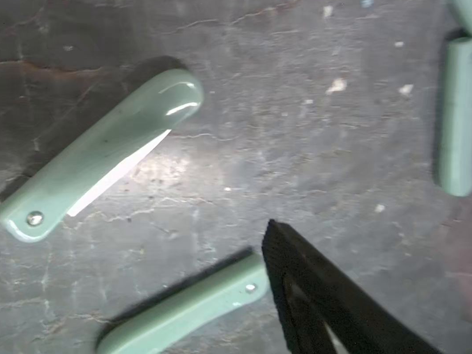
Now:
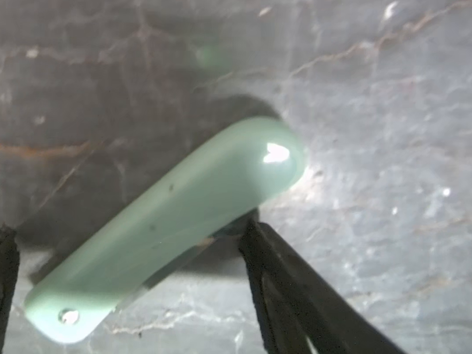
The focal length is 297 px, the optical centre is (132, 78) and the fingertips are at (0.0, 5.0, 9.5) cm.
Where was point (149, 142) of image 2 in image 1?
[145, 67]
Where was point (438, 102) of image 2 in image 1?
[305, 46]
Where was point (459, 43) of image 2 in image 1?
[313, 11]
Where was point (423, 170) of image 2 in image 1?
[298, 87]
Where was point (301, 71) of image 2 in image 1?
[237, 22]
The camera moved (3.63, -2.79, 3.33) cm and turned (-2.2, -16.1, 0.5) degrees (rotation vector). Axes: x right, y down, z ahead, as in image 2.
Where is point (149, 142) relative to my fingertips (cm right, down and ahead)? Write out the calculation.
Match in image 1: (145, 67)
Lens distortion: small
Corrected for the turn = (145, 67) rotated by (2.2, 16.1, -0.5) degrees = (232, 54)
Shift in y = 54 − 142 = -88 px
Pixels from centre = 54 − 78 = -24 px
Depth = (focal length × move down − pixels from centre × move ahead) / shift = (297 × (-2.79) − (-24) × 3.33) / (-88) = (-828.63 − (-79.92)) / (-88) = -748.71 / (-88) = 8.5 cm
Right of the camera = (x − centre x) × depth / focal length = (149 − 132) × 8.5 / 297 = 0.5 cm
Down from the camera = (y − centre y) × depth / focal length = (142 − 78) × 8.5 / 297 = 1.8 cm
From the fingertips = (right, down, depth) − fingertips = (0.5, 1.8, 8.5) − (0.0, 5.0, 9.5) = (0.5, -3.2, -1.0) cm
Between the fingers? no
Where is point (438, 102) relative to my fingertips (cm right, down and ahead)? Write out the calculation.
Match in image 1: (305, 46)
Lens distortion: small
Corrected for the turn = (305, 46) rotated by (2.2, 16.1, -0.5) degrees = (444, 22)
Shift in y = 22 − 102 = -80 px
Pixels from centre = 22 − 78 = -56 px
Depth = (focal length × move down − pixels from centre × move ahead) / shift = (297 × (-2.79) − (-56) × 3.33) / (-80) = (-828.63 − (-186.48)) / (-80) = -642.15 / (-80) = 8.0 cm
Right of the camera = (x − centre x) × depth / focal length = (438 − 132) × 8.0 / 297 = 8.2 cm
Down from the camera = (y − centre y) × depth / focal length = (102 − 78) × 8.0 / 297 = 0.6 cm
From the fingertips = (right, down, depth) − fingertips = (8.2, 0.6, 8.0) − (0.0, 5.0, 9.5) = (8.2, -4.4, -1.5) cm
Between the fingers? no
